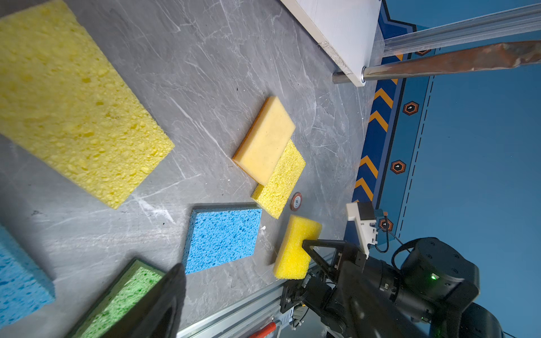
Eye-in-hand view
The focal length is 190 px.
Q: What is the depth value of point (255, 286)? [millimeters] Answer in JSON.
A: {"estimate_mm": 365}
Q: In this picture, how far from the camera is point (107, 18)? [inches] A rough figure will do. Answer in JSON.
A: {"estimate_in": 6}
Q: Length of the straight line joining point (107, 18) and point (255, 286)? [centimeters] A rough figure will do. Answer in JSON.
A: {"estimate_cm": 41}
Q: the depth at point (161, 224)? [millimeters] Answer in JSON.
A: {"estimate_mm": 219}
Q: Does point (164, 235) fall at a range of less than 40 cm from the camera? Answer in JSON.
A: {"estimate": true}
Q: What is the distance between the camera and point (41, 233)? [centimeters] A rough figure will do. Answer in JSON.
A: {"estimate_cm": 15}
